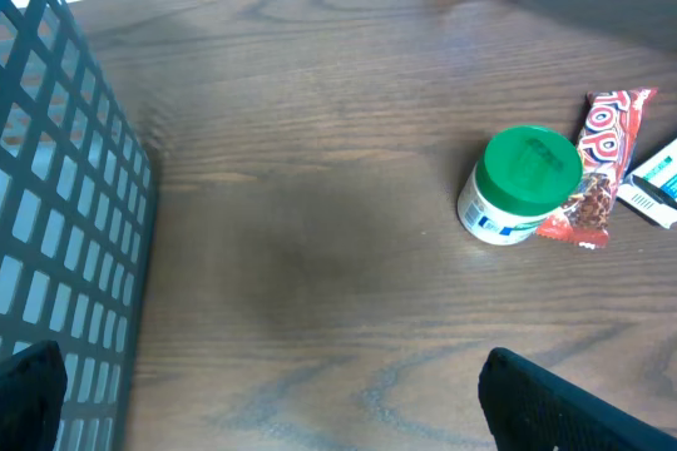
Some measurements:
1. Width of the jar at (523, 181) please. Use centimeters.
6.4 cm
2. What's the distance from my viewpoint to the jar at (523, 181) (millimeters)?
286 mm
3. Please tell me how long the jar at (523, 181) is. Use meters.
0.099 m
